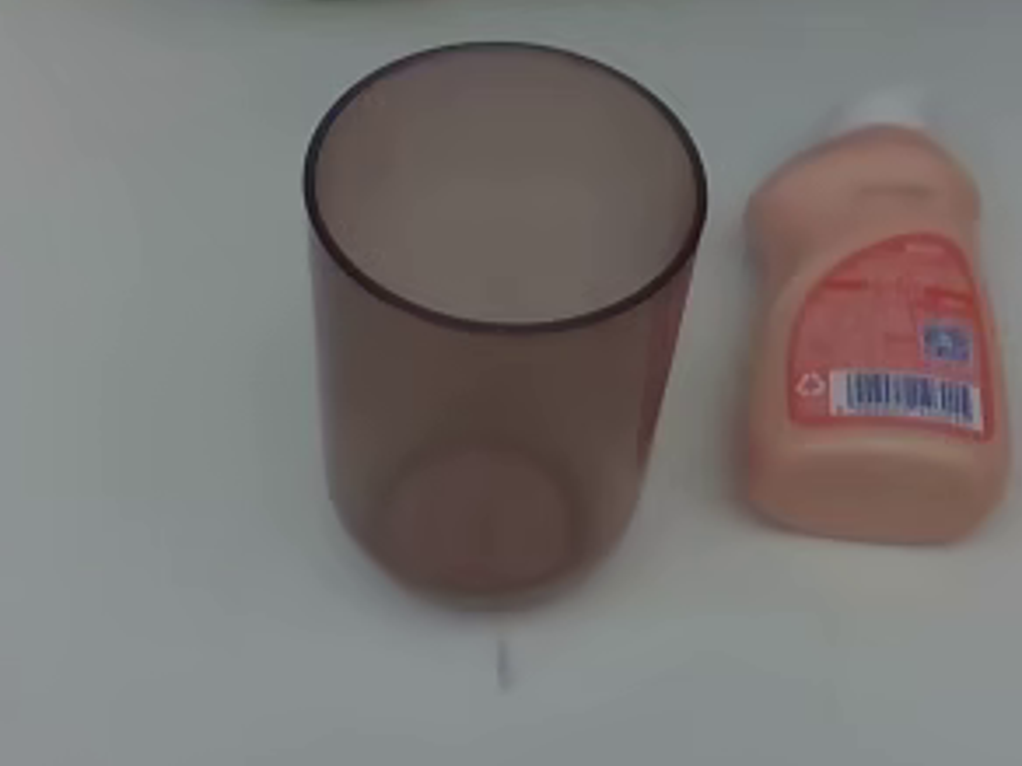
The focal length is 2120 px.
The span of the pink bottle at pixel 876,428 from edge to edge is 2 inches.
